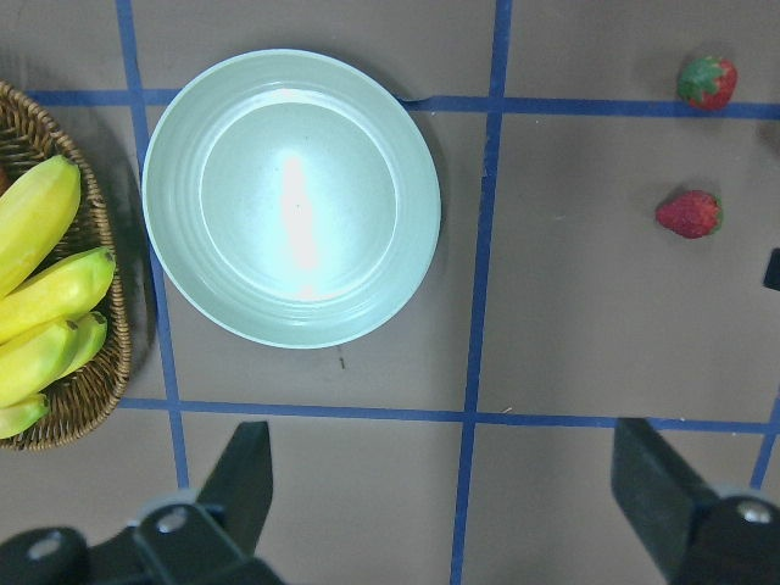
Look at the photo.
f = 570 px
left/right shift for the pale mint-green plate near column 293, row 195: 9.0cm to the left
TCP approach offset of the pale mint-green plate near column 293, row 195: 24.5cm
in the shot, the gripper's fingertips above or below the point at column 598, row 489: above
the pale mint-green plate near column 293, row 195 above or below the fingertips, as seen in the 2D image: above
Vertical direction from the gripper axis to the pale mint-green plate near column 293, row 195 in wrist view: up
